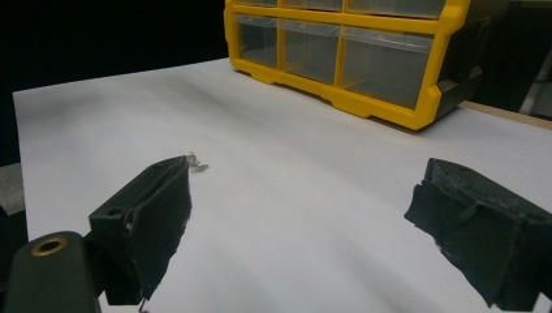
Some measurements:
cabinet pixel = (363,59)
